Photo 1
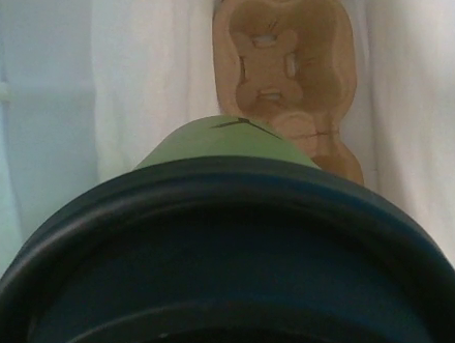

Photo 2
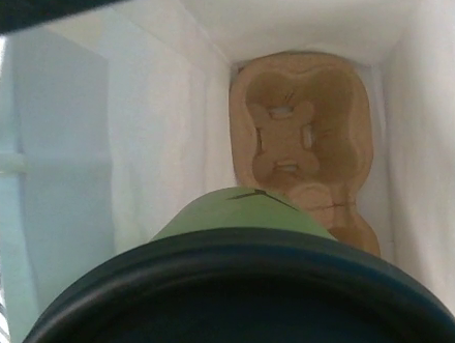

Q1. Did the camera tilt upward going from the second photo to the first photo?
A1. No.

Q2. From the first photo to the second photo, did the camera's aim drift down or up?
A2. Up.

